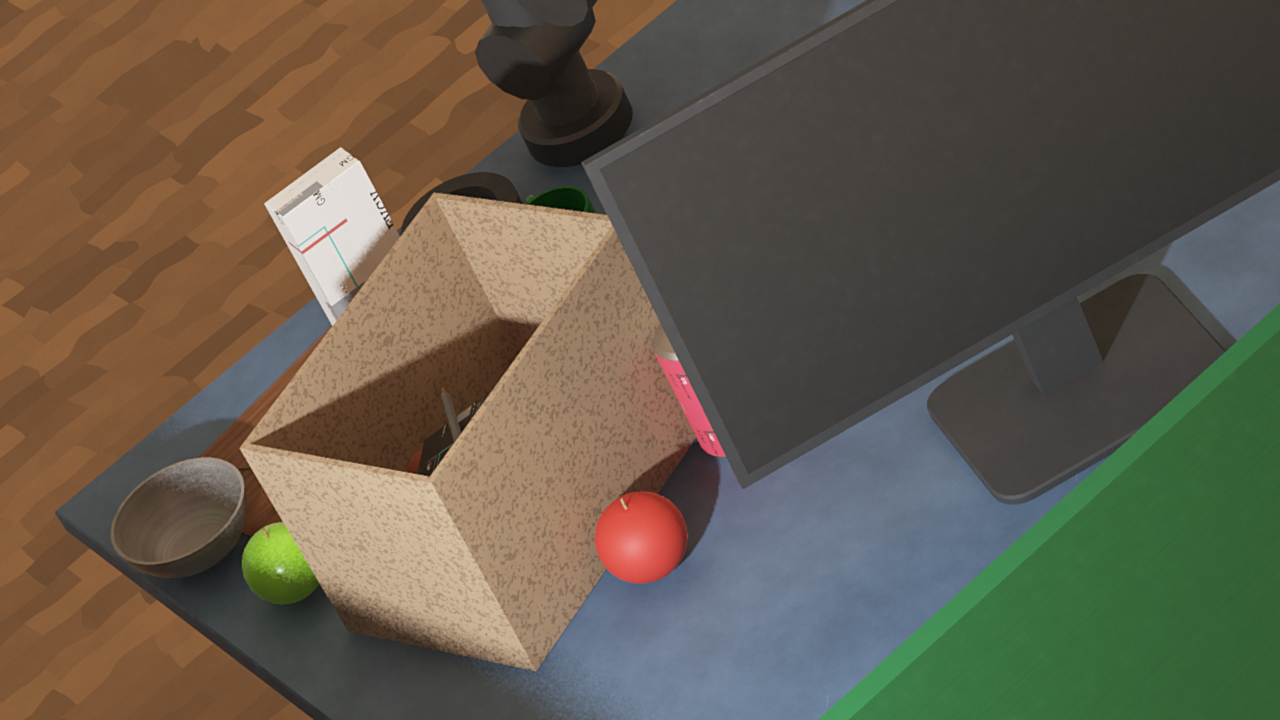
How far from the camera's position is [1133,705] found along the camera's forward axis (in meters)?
3.16

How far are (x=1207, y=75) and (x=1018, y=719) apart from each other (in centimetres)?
55.6

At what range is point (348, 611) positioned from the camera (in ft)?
11.56

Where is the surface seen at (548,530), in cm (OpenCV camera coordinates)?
(-7.3, 13.6, 342.1)

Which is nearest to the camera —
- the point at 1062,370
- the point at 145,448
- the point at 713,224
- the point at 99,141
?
the point at 713,224

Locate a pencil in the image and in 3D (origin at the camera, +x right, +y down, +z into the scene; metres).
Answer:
(450,415), at (-0.154, 0.045, 3.473)

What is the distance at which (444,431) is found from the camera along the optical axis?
137.08 inches

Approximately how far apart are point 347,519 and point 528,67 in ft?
1.94

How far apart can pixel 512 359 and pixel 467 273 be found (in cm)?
10.3

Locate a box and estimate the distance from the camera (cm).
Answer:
(334, 229), 376.1 cm

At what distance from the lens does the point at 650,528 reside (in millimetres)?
3416

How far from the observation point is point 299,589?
3.57 m

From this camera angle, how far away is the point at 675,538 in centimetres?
342.6

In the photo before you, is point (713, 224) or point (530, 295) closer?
point (713, 224)

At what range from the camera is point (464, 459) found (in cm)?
332.3

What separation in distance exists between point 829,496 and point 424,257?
1.309 ft

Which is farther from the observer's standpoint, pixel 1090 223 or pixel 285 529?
pixel 285 529

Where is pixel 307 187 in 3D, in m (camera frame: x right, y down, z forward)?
(-0.291, -0.151, 3.746)

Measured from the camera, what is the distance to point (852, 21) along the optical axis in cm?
316.6
